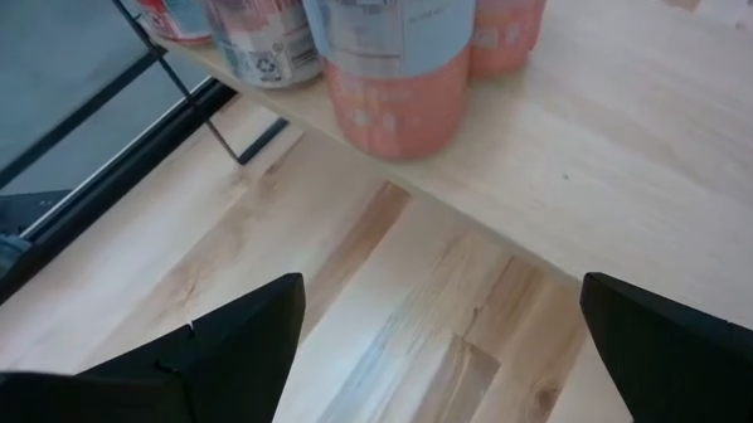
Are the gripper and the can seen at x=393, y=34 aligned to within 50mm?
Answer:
no
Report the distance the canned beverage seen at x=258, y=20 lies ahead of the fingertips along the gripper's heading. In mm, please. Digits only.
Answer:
103
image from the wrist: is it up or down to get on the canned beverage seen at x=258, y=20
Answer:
up
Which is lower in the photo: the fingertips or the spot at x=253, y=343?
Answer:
the spot at x=253, y=343
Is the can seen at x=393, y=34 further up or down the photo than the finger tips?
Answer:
up
